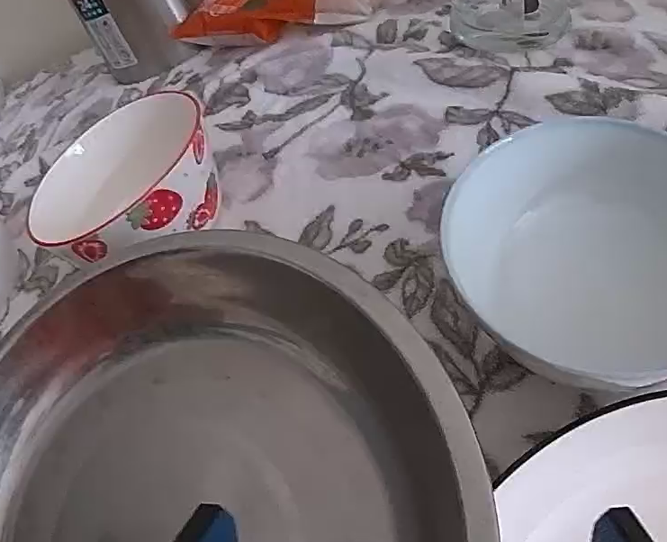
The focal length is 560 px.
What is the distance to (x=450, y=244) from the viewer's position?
0.181m

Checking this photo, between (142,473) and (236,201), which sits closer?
(142,473)

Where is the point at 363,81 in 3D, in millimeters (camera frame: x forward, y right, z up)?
(347, 16, 124)

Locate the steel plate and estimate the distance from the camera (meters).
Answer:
(218, 429), 0.190 meters

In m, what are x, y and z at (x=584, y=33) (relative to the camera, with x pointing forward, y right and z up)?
(0.324, 0.161, 0.167)

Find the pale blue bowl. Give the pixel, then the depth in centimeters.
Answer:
[606,258], 19.3 centimeters

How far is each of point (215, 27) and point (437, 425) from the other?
400 millimetres

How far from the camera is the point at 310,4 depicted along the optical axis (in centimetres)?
39.4

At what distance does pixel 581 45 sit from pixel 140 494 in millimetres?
351

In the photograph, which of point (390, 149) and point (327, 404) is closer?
point (327, 404)

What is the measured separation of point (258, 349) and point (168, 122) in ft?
0.576

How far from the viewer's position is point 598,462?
0.150m

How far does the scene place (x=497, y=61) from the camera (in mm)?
321

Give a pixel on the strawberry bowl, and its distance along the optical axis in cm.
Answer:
[125,181], 34.0 cm

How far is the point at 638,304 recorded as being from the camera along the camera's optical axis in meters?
0.180

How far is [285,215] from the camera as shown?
0.960 feet

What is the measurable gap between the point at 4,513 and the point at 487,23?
0.381 meters

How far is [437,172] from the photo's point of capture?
27.8 cm

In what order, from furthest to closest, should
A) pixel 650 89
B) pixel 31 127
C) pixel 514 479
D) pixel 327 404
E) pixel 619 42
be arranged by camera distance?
pixel 31 127
pixel 619 42
pixel 650 89
pixel 327 404
pixel 514 479

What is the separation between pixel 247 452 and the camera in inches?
7.13
